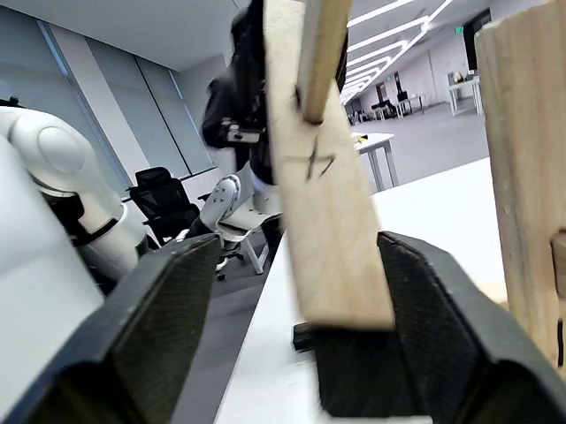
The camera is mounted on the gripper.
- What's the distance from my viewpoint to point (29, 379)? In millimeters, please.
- ~124 millimeters.
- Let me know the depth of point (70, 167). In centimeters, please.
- ~23 centimeters.
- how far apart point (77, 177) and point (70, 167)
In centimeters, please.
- ~1 centimeter.
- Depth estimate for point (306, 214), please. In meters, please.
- ~0.12 meters.
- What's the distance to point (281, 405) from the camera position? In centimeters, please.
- ~26 centimeters.
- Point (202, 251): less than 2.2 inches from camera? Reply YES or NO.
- NO.
